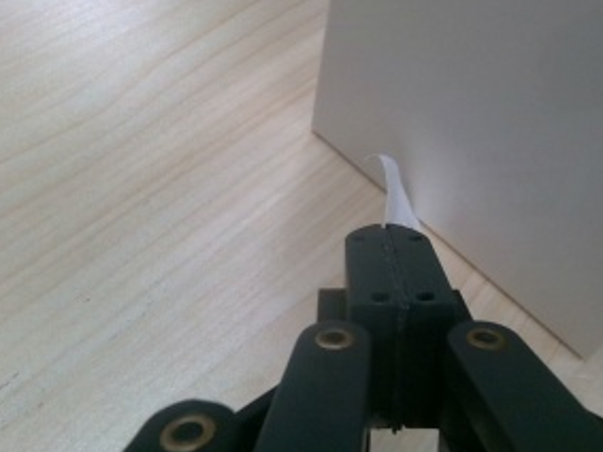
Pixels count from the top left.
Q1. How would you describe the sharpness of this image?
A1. Somewhat soft and low in resolution

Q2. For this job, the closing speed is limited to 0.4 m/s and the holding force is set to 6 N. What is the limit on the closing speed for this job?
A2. The closing speed is limited to 0.4 m/s.

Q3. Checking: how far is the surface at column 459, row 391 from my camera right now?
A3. 0.066 metres

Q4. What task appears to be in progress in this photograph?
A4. A thin, white, flexible item appears to be gripped and handled beside a pale upright panel.

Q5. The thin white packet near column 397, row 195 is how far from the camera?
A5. 0.156 metres

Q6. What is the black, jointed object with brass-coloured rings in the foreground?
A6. A gripper with its jaws together

